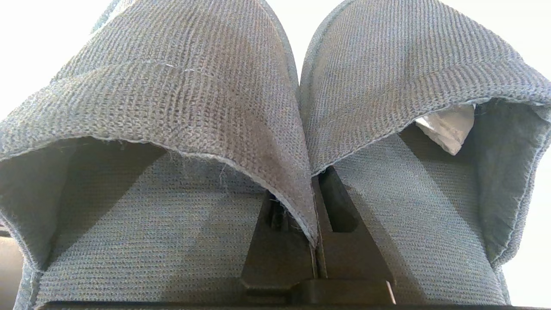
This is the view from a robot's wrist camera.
### What's the depth of the surface at (13, 97) in this frame in cm? No need to be exact. Just the number.
46

